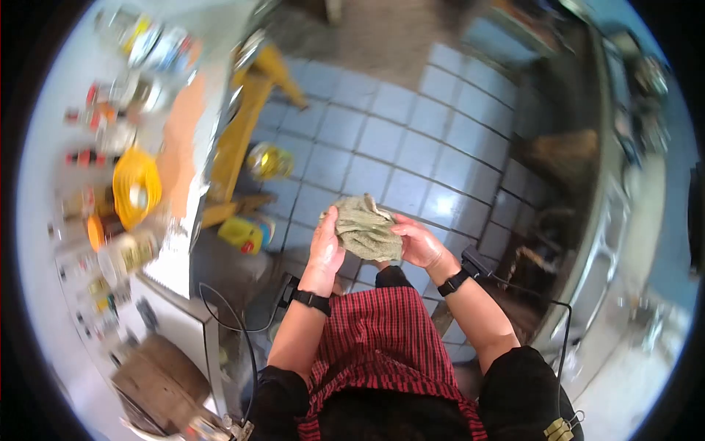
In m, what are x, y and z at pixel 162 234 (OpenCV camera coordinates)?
(-0.503, 0.034, 0.403)

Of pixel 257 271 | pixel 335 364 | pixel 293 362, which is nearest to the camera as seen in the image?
pixel 293 362

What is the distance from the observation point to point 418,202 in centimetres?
116.1

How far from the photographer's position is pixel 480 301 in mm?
342

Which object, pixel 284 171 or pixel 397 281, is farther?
pixel 284 171

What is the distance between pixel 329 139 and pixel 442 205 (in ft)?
2.285

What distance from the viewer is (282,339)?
0.344 meters

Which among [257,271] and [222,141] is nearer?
[222,141]

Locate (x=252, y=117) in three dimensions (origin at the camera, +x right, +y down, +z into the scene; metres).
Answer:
(-0.310, -0.294, 0.543)

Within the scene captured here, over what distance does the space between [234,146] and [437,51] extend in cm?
119.0

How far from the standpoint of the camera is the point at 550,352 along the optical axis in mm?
621

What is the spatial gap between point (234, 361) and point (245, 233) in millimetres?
704

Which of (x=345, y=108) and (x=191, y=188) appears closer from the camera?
(x=191, y=188)

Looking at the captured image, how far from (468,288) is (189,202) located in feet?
1.954

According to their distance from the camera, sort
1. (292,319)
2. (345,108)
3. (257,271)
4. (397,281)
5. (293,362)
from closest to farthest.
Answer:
(293,362)
(292,319)
(397,281)
(257,271)
(345,108)

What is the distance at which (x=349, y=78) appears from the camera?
1035 millimetres

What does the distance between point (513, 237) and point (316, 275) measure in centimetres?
138.4

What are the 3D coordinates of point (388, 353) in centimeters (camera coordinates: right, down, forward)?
(8.0, 38.6, 57.2)

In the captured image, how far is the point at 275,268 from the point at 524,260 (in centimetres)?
163.9

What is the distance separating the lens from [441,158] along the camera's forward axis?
111.9 cm

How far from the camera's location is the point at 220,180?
1.846 ft

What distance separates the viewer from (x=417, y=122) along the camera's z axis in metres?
1.086

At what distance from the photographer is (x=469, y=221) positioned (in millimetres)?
1205
